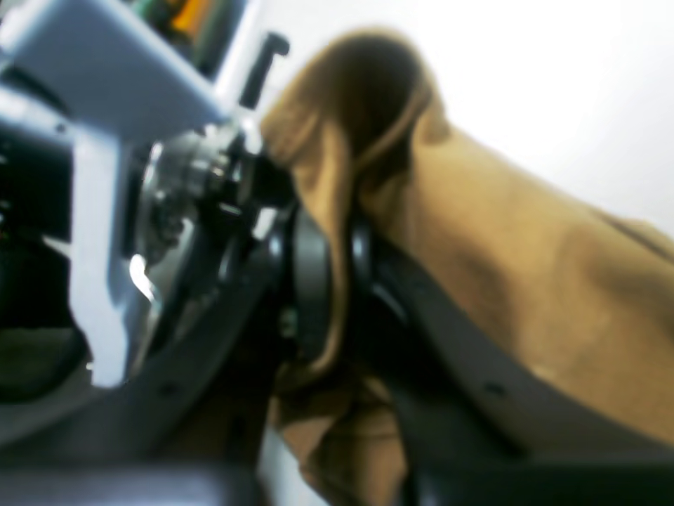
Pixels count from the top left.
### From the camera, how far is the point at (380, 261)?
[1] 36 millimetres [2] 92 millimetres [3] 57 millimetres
[2] 92 millimetres

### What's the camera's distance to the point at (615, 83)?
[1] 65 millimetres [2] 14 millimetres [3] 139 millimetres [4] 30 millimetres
[3] 139 millimetres

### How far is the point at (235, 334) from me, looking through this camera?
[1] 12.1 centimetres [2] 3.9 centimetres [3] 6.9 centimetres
[3] 6.9 centimetres

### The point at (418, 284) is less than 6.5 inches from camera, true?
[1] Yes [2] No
[1] Yes

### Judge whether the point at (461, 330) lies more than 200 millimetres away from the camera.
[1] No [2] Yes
[1] No

